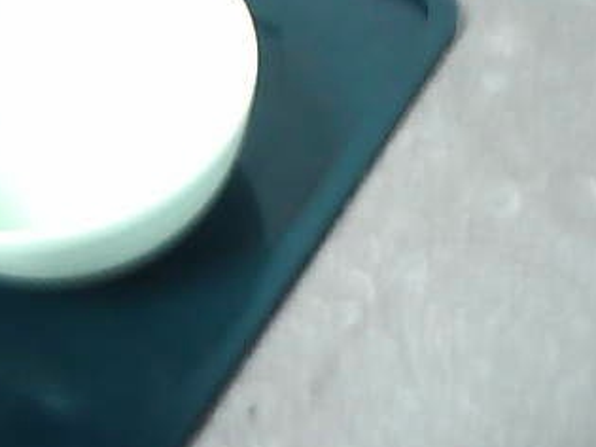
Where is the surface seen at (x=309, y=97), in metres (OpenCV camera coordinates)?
(0.004, -0.048, 0.337)

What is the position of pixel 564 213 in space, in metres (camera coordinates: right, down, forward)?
(0.093, -0.003, 0.309)

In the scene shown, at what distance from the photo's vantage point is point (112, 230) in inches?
9.53

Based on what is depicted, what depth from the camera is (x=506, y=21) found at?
363 mm

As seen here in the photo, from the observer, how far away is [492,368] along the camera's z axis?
0.904ft

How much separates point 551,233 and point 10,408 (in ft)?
0.627

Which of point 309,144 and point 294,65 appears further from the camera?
point 294,65

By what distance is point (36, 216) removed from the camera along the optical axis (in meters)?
0.302

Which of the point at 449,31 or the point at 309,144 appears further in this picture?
the point at 449,31

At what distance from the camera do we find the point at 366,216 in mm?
310

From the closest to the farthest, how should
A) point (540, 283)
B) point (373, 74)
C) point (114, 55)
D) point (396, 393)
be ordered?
point (396, 393) < point (540, 283) < point (114, 55) < point (373, 74)

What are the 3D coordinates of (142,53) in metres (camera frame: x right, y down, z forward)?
(-0.057, -0.062, 0.317)

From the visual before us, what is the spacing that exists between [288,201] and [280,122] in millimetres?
38

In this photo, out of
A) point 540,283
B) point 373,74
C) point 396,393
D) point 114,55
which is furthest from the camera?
point 373,74

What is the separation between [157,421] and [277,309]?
56mm

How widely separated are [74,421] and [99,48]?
140 millimetres

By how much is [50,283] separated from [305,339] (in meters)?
0.085

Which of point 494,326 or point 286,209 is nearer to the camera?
point 494,326

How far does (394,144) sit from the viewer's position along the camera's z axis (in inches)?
12.92

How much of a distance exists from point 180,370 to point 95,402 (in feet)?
0.095

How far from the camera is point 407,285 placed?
0.293 metres

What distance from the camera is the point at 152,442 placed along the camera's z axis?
10.02 inches

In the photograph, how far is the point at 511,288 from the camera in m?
0.292
